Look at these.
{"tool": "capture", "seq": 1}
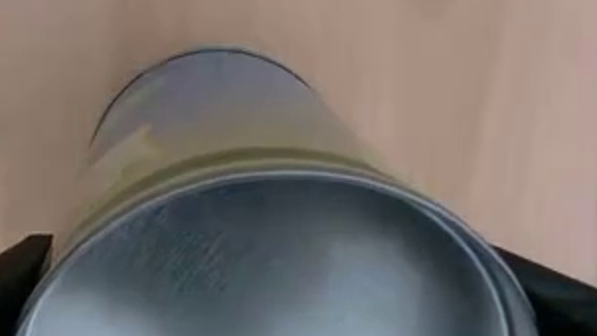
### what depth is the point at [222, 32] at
0.176 m

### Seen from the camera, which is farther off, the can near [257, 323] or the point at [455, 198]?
The point at [455, 198]

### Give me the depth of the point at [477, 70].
0.212 m

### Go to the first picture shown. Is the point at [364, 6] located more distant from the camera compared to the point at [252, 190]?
Yes

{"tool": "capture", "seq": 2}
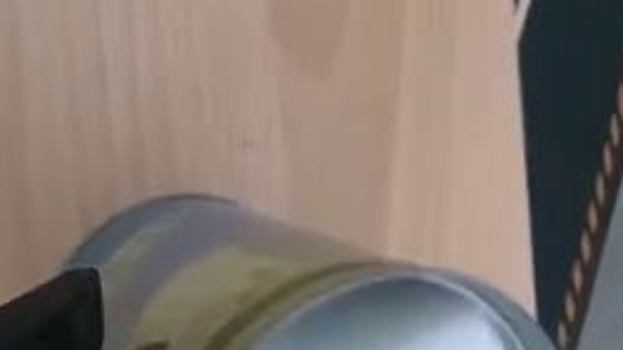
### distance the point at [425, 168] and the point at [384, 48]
0.038 m

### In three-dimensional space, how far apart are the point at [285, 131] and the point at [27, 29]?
0.069 m

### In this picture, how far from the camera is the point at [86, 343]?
0.099 m

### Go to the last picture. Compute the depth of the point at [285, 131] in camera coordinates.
0.204 m

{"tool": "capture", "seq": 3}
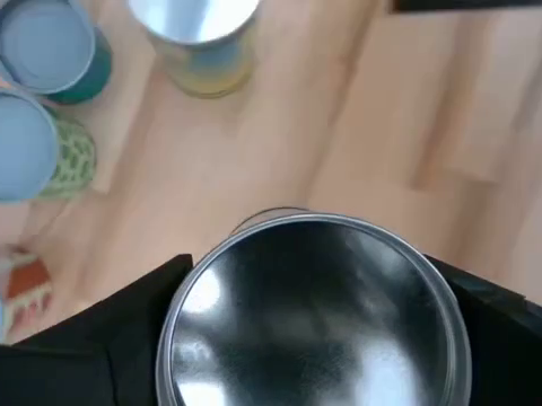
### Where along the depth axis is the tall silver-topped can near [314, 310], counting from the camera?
0.090 m

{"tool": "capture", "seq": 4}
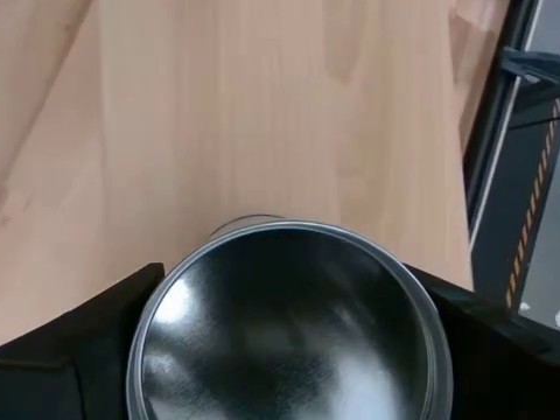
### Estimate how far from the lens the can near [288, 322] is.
0.088 m

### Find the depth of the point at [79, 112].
0.299 m

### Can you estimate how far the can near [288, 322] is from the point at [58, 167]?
0.280 m

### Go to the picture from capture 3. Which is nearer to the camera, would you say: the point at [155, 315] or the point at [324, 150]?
The point at [155, 315]

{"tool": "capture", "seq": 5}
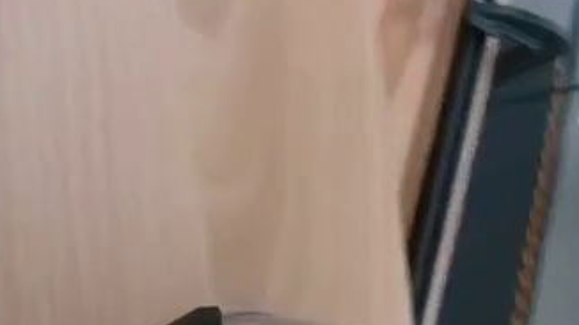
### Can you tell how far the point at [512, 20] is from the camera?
0.446 m

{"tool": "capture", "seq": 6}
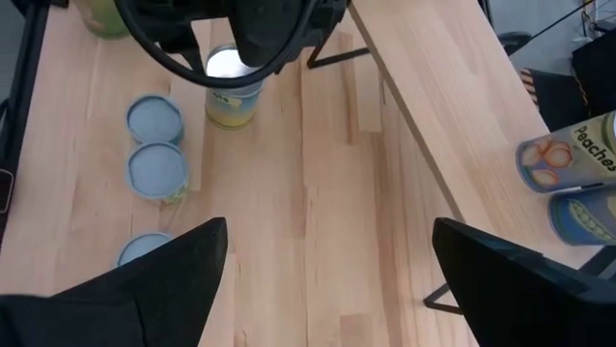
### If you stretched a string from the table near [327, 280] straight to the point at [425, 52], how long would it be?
0.316 m

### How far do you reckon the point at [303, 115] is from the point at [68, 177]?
0.308 m

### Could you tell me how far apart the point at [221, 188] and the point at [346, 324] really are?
0.244 m

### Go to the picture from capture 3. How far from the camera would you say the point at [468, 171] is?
0.290 m

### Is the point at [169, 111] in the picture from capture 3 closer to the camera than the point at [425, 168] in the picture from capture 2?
No

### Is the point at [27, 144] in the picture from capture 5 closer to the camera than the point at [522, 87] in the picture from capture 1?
Yes

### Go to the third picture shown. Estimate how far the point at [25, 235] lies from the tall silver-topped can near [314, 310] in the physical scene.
0.244 m

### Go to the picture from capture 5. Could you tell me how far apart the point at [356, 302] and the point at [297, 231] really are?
0.037 m

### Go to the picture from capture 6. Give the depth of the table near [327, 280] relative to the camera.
0.419 m

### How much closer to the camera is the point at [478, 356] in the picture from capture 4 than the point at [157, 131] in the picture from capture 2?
0.115 m

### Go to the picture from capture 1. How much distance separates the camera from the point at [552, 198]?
0.236 m

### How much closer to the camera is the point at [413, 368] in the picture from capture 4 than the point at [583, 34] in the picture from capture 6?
2.412 m

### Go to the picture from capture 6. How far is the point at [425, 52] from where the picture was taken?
0.379 m

